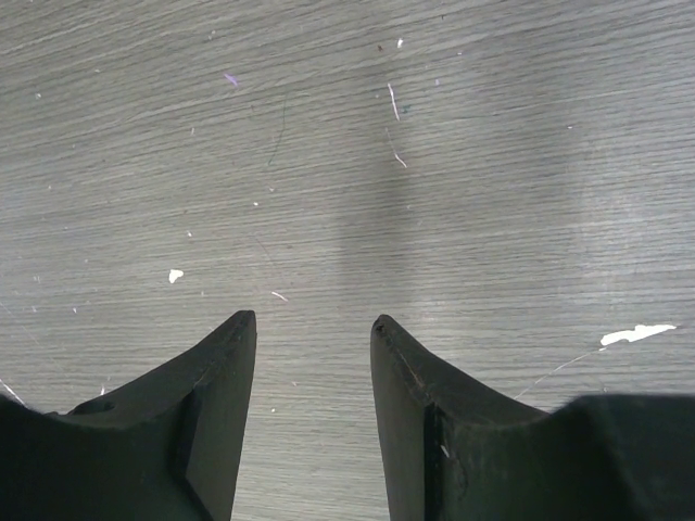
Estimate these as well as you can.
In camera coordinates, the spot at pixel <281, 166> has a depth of 23.6 cm.
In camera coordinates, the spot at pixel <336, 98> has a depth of 22.3 cm.
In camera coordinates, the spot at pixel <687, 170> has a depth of 19.6 cm.
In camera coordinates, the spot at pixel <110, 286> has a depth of 27.9 cm.
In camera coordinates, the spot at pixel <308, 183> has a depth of 23.5 cm.
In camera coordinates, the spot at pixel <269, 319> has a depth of 25.7 cm.
